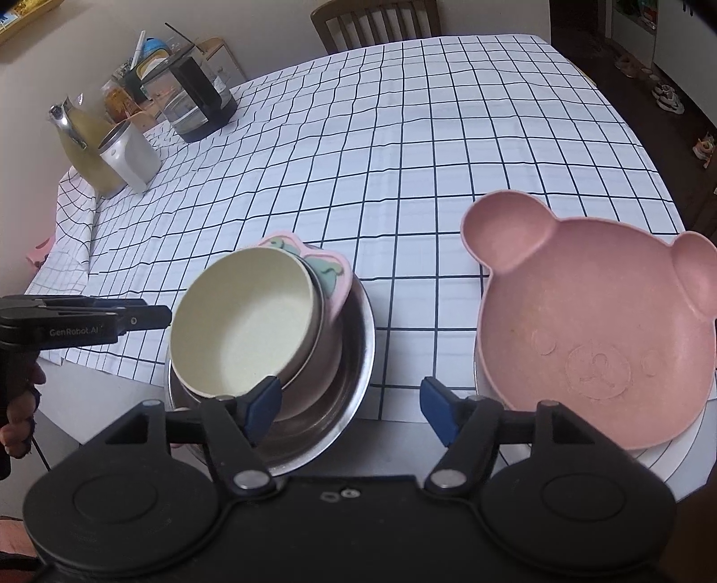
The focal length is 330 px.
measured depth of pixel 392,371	258 mm.
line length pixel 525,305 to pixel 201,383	227 mm.
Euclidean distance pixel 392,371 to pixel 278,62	1407 mm.
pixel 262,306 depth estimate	220 mm.
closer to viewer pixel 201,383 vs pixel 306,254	Pixel 201,383.
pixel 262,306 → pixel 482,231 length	170 mm.
